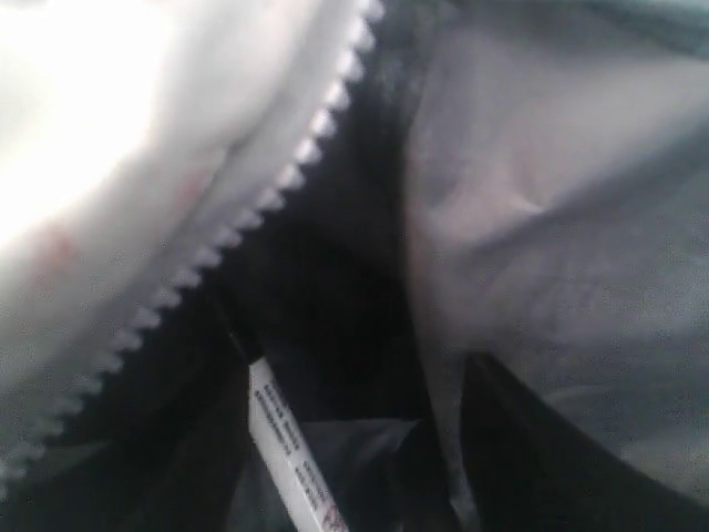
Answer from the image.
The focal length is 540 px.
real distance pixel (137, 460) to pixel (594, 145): 3.2 inches
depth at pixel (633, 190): 3.5 inches
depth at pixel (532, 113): 3.4 inches
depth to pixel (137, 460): 2.9 inches
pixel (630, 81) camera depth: 3.2 inches
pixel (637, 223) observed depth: 3.7 inches
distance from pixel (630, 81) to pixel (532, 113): 0.6 inches
